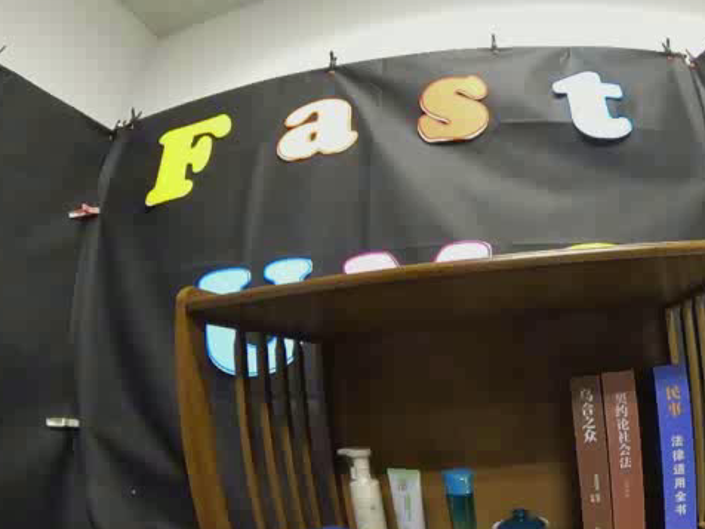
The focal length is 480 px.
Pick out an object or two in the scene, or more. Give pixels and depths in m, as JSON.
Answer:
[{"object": "pump bottle", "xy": [362, 494], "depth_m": 0.603}, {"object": "wooden cabinet", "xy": [501, 463], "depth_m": 0.633}, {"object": "teal bottle", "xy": [459, 508], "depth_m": 0.549}, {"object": "top shelf", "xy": [486, 276], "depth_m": 0.407}]

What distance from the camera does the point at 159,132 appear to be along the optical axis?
65.13 inches

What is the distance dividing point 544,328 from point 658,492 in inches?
13.02

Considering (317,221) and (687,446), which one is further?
(317,221)

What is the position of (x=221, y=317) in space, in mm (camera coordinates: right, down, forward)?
(-144, 58, 514)

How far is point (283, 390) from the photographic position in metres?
0.618

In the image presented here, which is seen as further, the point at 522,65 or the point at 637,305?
the point at 522,65

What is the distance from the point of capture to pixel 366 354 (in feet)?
2.521

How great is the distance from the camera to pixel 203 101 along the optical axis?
169.7 centimetres

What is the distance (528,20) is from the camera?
5.410ft

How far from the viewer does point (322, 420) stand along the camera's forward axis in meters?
0.723

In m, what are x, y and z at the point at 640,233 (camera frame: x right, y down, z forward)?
(0.746, -0.125, 1.130)

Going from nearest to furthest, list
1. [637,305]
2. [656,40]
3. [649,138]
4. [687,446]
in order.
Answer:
[687,446], [637,305], [649,138], [656,40]

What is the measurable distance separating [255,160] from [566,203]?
0.941 m

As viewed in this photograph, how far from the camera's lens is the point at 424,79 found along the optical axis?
61.22 inches

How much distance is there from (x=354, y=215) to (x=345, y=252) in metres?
0.127

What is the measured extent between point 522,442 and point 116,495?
1173mm

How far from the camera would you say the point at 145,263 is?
1.401 meters
